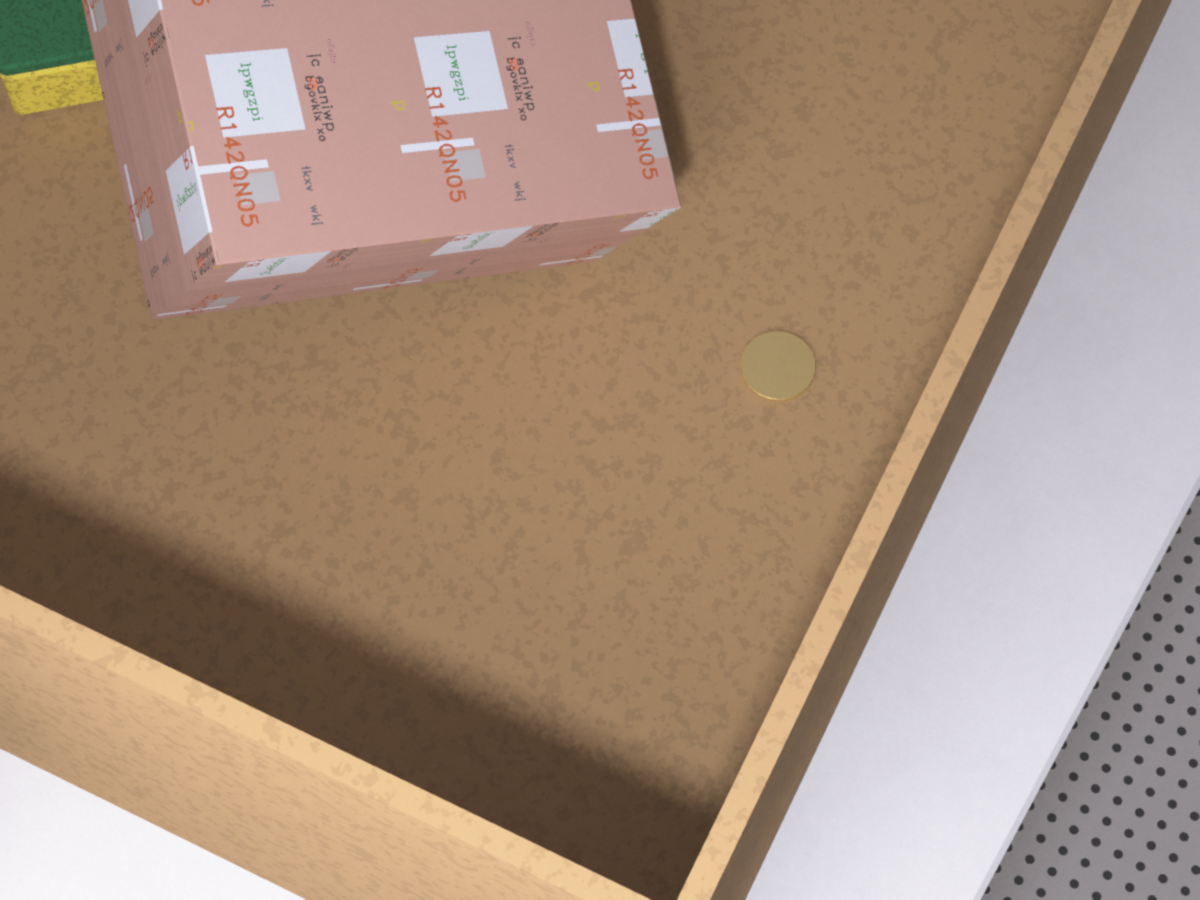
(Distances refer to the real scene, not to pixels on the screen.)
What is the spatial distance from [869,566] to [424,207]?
199mm

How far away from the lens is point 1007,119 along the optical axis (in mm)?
914

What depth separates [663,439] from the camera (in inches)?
34.11

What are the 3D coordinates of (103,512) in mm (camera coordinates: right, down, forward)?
(-158, 20, 854)

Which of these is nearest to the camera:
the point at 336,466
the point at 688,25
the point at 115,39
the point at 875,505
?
the point at 875,505

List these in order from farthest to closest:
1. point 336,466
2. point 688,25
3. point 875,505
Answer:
point 688,25
point 336,466
point 875,505

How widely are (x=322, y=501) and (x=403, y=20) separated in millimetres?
156

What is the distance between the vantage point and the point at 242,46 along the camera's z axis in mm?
781

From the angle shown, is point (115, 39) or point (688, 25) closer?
point (115, 39)

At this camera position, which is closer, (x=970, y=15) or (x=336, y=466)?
(x=336, y=466)

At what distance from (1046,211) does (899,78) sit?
0.19 m

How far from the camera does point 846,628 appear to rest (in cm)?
69.4

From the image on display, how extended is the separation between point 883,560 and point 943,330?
0.18m

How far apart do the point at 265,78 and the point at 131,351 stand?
13.3 cm

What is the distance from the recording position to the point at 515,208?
809 millimetres

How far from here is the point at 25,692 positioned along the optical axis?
73.2 centimetres

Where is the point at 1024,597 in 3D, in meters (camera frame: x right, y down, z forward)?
(0.134, 0.047, 0.850)

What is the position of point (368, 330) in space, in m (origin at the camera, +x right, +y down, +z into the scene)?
(-0.076, -0.039, 0.880)

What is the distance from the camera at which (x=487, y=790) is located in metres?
0.82

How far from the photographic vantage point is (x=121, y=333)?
0.88m

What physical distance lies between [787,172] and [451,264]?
13.2 centimetres

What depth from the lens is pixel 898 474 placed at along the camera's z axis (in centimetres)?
68.2

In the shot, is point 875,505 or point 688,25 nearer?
point 875,505
